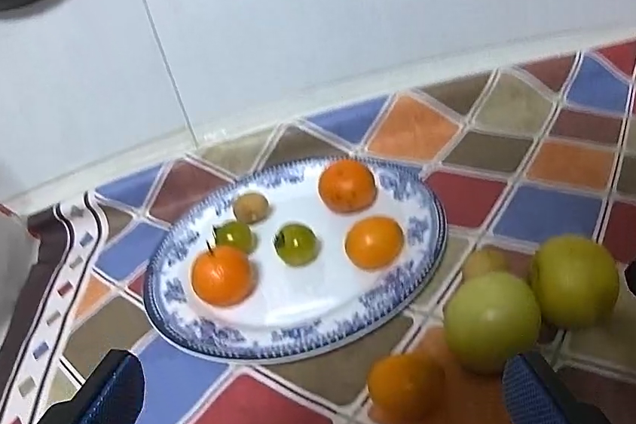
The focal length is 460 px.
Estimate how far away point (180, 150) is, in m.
0.433
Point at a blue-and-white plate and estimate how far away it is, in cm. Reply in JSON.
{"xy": [326, 303], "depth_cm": 27.8}
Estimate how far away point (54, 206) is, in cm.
41.4
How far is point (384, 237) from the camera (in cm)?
28.4
